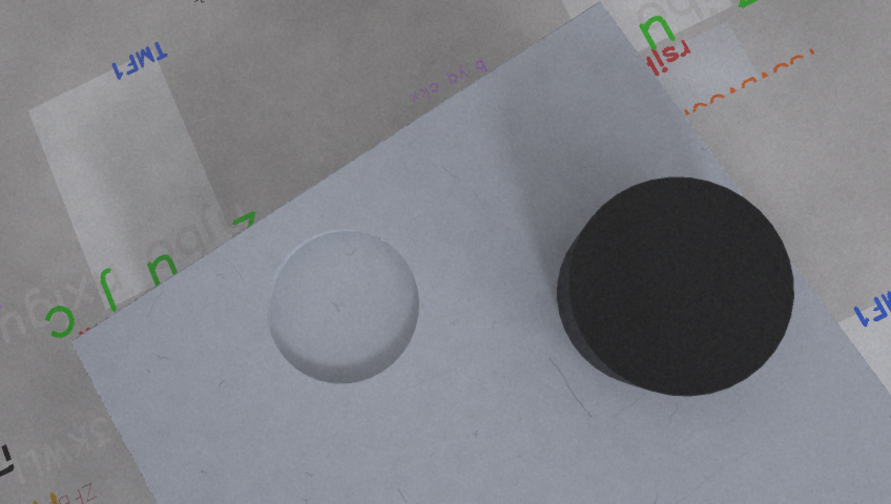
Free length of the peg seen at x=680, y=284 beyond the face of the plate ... 3.3 cm
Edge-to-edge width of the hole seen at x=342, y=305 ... 4.4 cm
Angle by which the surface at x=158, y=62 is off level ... 0°
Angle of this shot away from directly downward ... 9°
